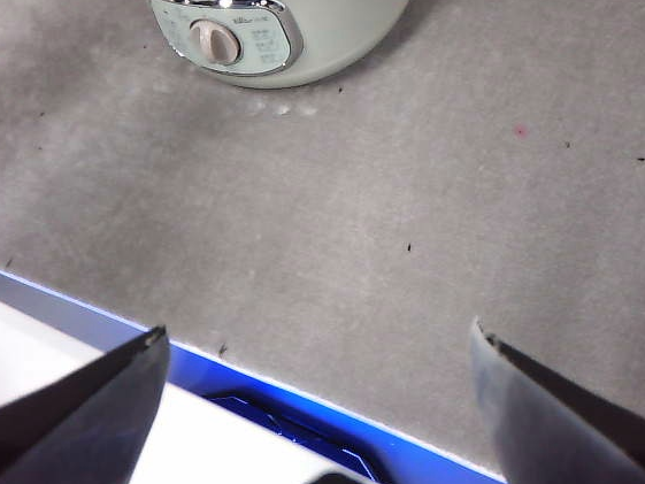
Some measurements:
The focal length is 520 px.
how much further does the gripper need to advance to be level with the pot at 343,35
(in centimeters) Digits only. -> 33.7
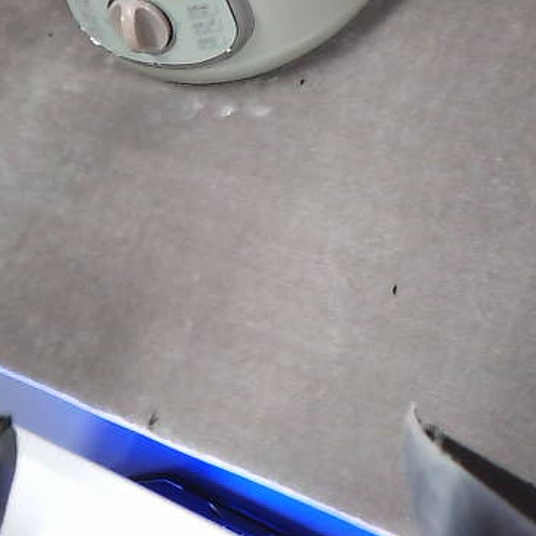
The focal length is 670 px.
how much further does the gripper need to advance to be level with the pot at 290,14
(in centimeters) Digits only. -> 32.7
